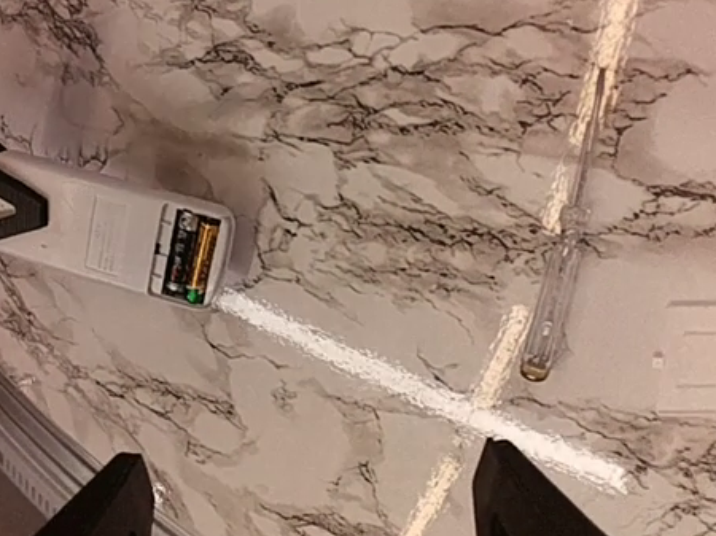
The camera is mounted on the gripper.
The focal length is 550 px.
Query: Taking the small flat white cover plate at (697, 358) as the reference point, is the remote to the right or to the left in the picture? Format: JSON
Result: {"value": "left"}
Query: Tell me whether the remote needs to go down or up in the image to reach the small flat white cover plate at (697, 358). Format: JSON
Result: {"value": "down"}
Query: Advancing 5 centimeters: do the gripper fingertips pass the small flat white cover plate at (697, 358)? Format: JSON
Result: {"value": false}
